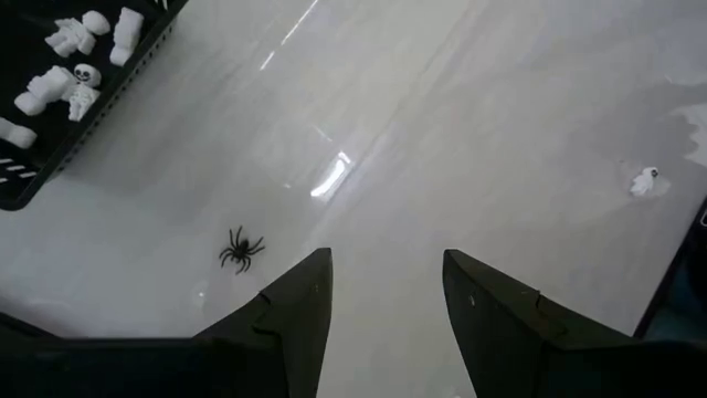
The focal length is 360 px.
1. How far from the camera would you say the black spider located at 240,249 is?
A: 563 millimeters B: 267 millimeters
B
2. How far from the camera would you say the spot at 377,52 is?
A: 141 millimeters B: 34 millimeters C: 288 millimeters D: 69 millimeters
C
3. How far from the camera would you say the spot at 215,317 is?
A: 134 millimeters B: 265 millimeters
B
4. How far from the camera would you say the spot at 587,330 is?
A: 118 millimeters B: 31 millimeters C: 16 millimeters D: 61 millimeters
D
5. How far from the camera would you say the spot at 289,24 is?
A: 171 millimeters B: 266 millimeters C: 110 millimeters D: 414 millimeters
B
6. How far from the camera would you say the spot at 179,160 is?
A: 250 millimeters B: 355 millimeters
A
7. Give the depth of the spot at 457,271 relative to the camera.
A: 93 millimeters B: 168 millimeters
A
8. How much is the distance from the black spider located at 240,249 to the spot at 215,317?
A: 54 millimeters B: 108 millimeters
A
